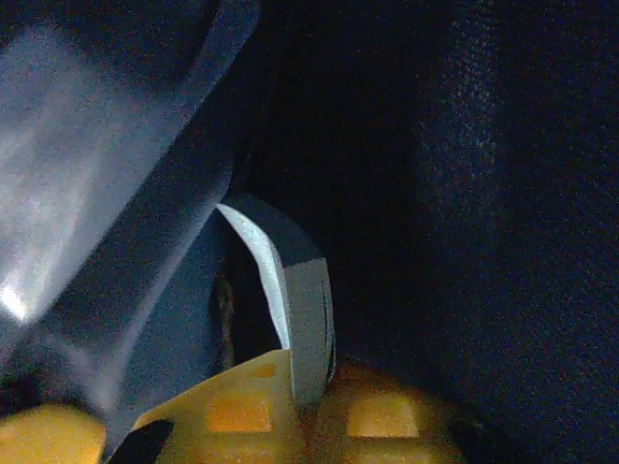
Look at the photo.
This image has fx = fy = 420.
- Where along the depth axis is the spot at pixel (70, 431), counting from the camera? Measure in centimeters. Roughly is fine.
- Roughly 9 cm from the viewpoint.
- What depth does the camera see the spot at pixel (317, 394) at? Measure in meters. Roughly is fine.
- I'd say 0.07 m.
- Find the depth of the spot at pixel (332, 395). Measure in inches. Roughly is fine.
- It's roughly 3 in from the lens.
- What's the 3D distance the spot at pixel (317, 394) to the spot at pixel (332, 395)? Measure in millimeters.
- That's roughly 3 mm.
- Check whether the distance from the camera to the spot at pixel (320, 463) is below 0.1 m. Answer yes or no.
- yes
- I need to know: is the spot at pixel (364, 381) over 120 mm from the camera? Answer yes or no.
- no
